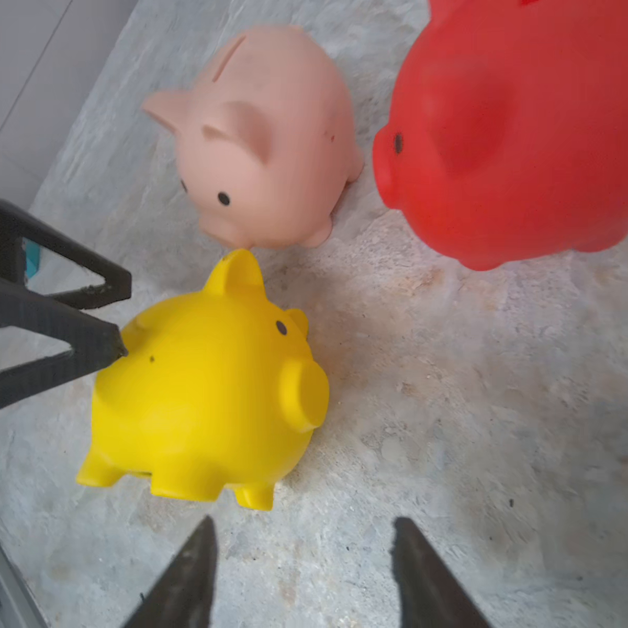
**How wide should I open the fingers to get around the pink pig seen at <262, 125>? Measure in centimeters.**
10.9 centimeters

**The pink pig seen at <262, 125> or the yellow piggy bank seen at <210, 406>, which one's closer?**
The yellow piggy bank

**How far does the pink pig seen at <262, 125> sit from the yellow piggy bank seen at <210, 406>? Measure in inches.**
5.2 inches

